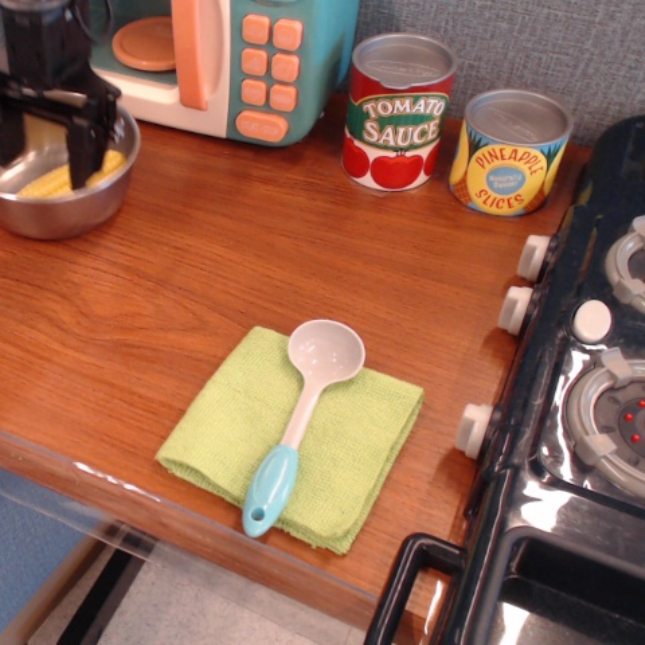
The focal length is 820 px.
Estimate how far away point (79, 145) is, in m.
0.469
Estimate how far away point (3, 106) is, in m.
0.489
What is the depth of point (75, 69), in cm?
46.9
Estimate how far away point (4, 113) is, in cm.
49.4
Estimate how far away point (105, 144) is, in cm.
49.2
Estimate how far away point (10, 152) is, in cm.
51.3
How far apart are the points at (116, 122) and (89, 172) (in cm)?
3.6
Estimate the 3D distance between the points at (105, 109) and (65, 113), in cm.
2.7
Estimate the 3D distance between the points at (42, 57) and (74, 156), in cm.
5.9
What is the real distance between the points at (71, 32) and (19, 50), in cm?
3.1
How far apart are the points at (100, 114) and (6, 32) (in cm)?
6.6
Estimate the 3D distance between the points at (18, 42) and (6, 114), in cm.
6.0
